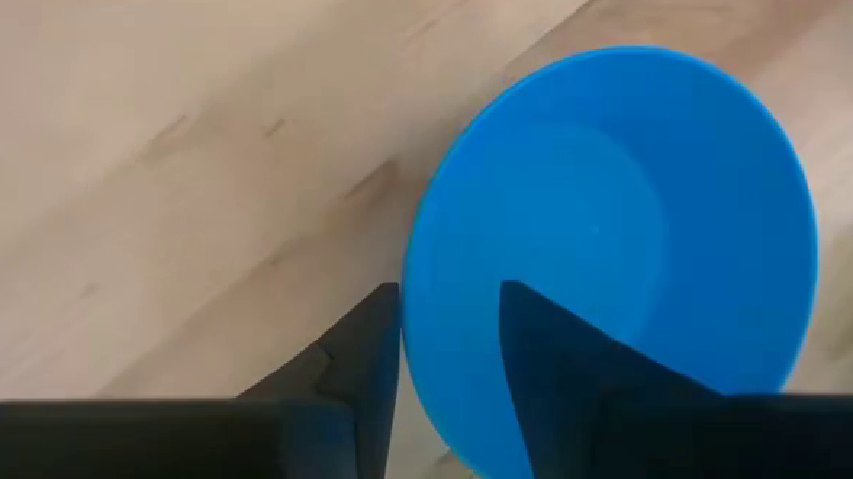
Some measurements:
Is the blue bowl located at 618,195 to the gripper's left or to its right? I'm going with right.
Along the tool's pointing axis, how far past the tip is the blue bowl in cm? 4.9 cm from the fingertips.
In the end effector's frame, what's the up/down move from the current aim to the blue bowl in cm? 1.0 cm up in the wrist view.
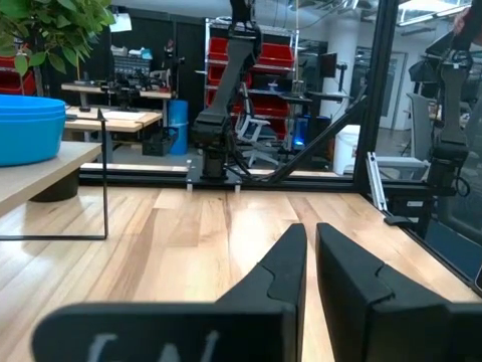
Is the blue bowl located at 0,144 to the gripper's left or to its right? I'm going with left.
Along the tool's pointing axis, how far past the tip is the blue bowl located at 0,144 in cm? 20.2 cm from the fingertips.
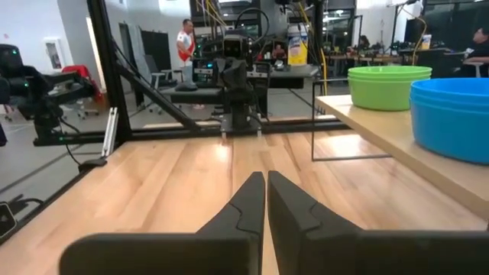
Is the blue bowl located at 451,130 to the gripper's left or to its right? I'm going with right.
Along the tool's pointing axis, how far past the tip is the blue bowl located at 451,130 in cm? 10.3 cm from the fingertips.
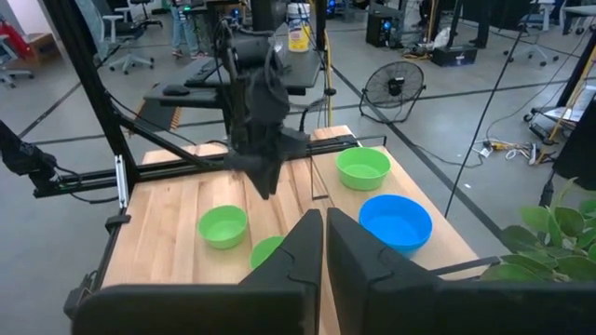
Is the plant to the gripper's left or to its right? I'm going with right.
Along the tool's pointing axis, how far past the tip is the plant in cm? 11.9 cm from the fingertips.
